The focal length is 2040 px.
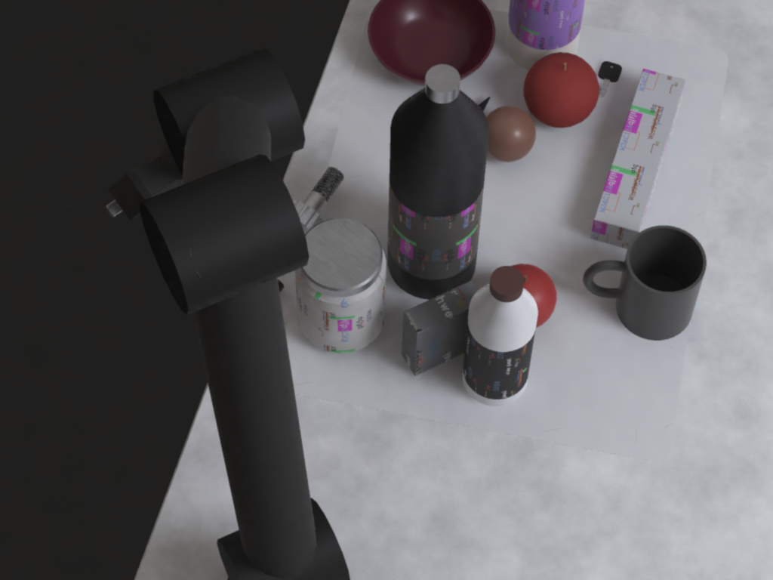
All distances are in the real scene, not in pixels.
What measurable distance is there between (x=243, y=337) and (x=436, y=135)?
41.4cm

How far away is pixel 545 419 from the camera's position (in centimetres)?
193.8

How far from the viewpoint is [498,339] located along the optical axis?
1.83 meters

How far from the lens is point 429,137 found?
1.78m

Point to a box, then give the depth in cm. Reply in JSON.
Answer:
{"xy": [638, 158], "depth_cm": 203.8}

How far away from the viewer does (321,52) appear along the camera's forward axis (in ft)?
9.54

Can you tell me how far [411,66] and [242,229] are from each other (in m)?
0.82

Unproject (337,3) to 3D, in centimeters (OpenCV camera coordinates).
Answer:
(-7.0, -41.4, 295.2)

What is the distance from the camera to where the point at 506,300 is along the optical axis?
1796 millimetres

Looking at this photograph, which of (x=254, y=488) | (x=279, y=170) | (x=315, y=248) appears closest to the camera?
(x=254, y=488)

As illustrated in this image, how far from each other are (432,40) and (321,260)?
0.38m

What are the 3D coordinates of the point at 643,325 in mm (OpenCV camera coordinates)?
(247, 34, 1960)

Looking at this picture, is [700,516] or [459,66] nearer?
[700,516]

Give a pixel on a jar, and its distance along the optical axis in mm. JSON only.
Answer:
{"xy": [341, 286], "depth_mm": 1865}

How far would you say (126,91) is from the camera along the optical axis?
287.2cm

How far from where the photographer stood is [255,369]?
146.4 cm

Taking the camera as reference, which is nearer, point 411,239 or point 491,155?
point 411,239

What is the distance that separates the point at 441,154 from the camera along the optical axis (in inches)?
70.41

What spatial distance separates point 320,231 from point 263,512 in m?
0.35
